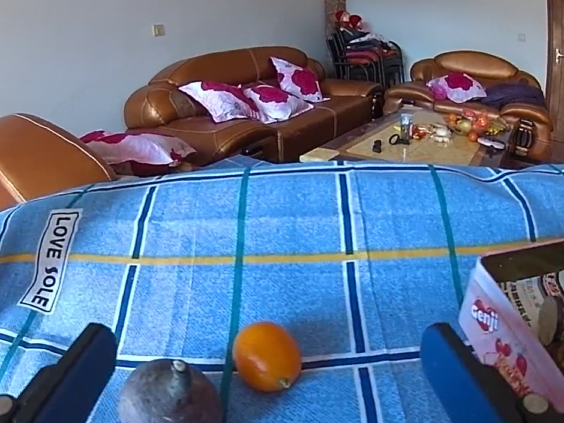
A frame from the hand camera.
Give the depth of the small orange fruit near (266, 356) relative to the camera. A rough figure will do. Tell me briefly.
177 millimeters, roughly.

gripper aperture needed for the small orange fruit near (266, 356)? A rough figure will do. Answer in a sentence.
It measures about 36 millimeters.

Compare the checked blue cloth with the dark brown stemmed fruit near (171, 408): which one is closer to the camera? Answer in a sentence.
It looks like the dark brown stemmed fruit is nearer.

